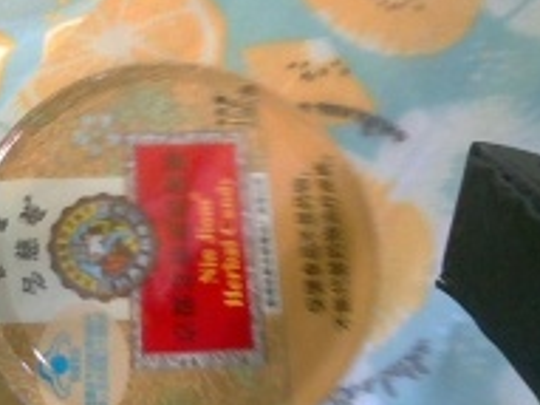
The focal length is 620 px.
The spot at (185, 375) is how far from the spot at (171, 335) (millimetres)? No need to be exact.
The vector from the spot at (171, 335) to the spot at (185, 375) has a length of 7 millimetres.
the depth at the spot at (148, 310) (millimetres)? No need to be exact.
The depth of the spot at (148, 310) is 97 millimetres.
Of the spot at (185, 375) and the spot at (436, 182), is the latter farther from the camera?
Yes
